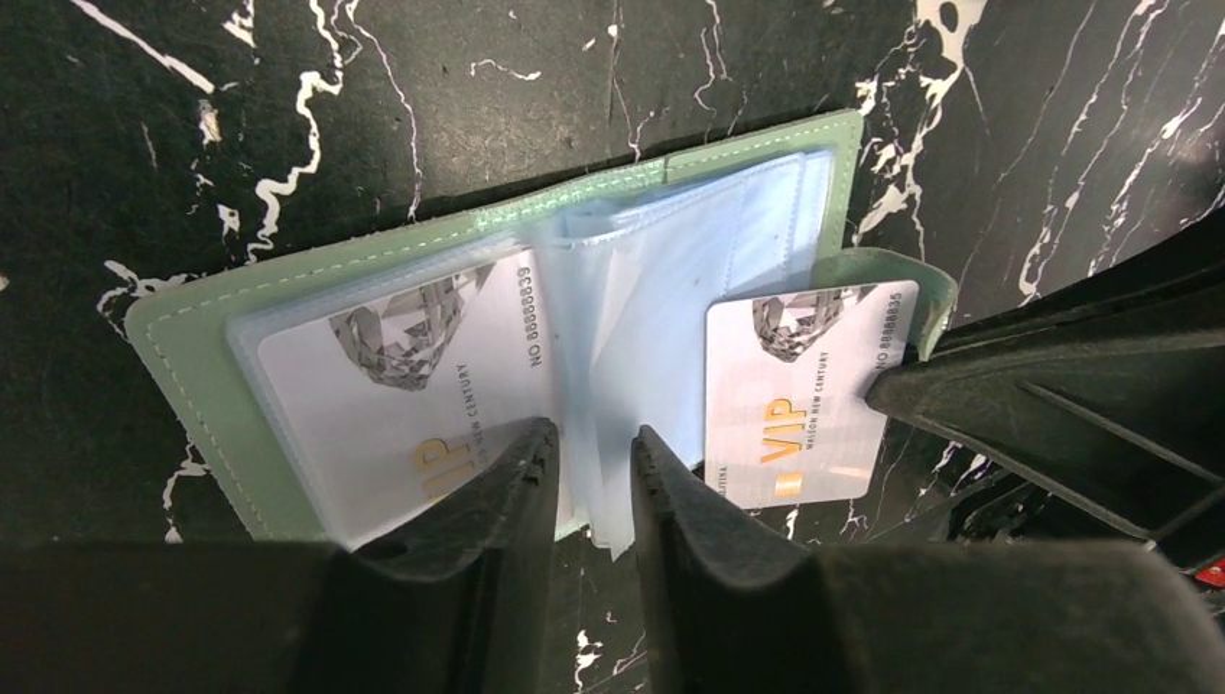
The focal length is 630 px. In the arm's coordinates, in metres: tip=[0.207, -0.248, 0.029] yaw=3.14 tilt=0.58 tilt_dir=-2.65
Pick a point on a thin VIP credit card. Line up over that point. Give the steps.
Thin VIP credit card: pixel (802, 347)
Spot straight below the gripper: (587, 421)
Error right in the picture ≈ 0.061 m
Error up in the picture ≈ 0.006 m
Picture right, in the arm's axes = (cos(yaw), sin(yaw)) = (cos(3.14), sin(3.14)) = (-1.000, 0.002)
Picture up, in the arm's axes = (-sin(yaw), cos(yaw)) = (-0.002, -1.000)
Move = error right · picture right + error up · picture up = 0.061 · (-1.000, 0.002) + 0.006 · (-0.002, -1.000) = (-0.061, -0.006) m
Target = tip + move = (0.207, -0.248) + (-0.061, -0.006) = (0.146, -0.254) m
Length of the move = √((-0.061)² + (-0.006)²) = 0.061 m
Lined up to begin with (within 0.02 m)? 0.061 ≥ 0.02, so no
